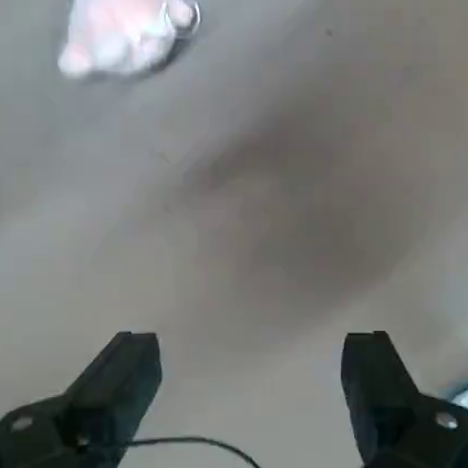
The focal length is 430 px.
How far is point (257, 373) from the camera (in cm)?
51.8
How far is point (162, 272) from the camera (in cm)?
44.9
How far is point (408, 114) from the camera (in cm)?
43.7
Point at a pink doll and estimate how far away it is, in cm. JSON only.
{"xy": [127, 19], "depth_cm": 30.3}
